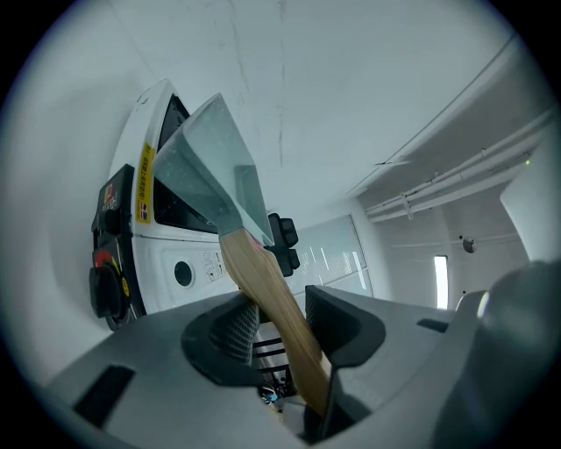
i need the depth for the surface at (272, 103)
Its depth is about 34.8 cm.
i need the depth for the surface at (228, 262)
Its depth is about 8.1 cm.
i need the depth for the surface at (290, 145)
Its depth is about 59.7 cm.
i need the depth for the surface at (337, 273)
Its depth is about 237.8 cm.
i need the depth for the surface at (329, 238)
Its depth is about 248.6 cm.
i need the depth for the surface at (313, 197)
Its depth is about 166.1 cm.
